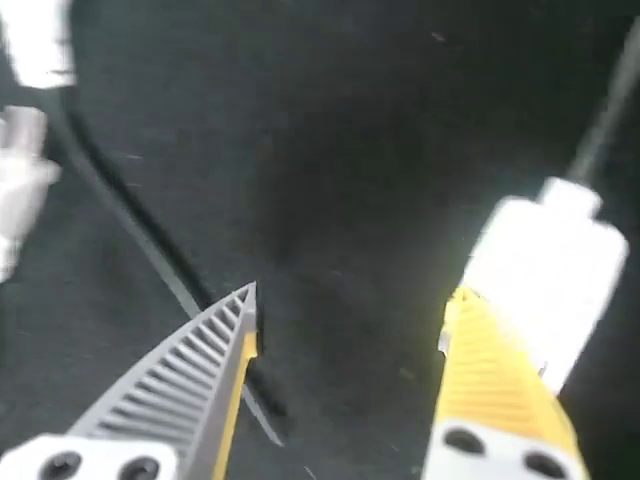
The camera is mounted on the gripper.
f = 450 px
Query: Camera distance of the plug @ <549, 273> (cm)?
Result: Close to 11.3 cm.
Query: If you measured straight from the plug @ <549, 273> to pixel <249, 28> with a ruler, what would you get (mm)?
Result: 98 mm
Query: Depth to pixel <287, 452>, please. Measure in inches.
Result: Somewhere near 6.1 in.
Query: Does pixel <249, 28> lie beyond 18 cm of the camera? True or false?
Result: false
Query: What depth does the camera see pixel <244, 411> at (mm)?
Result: The camera is 151 mm from pixel <244, 411>.
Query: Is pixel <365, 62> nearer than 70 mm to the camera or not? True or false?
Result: false
